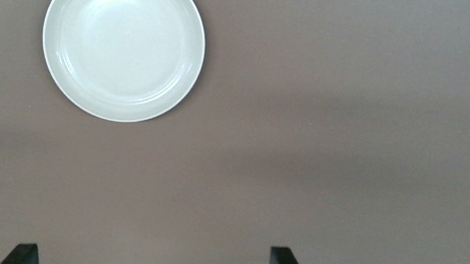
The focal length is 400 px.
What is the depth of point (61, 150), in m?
0.548
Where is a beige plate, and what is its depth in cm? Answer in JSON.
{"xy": [124, 40], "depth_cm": 50.0}
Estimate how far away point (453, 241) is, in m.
0.594
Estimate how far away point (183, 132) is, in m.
0.541
